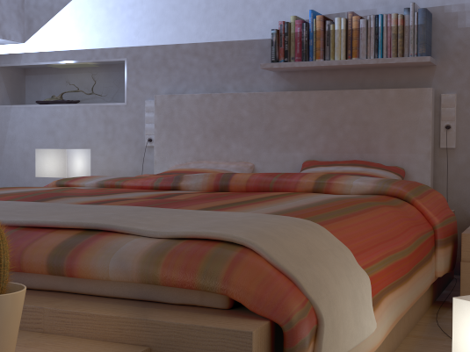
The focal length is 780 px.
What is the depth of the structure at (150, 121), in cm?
490.3
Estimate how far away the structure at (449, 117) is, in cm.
412.9
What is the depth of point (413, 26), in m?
4.017
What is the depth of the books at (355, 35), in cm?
421.6
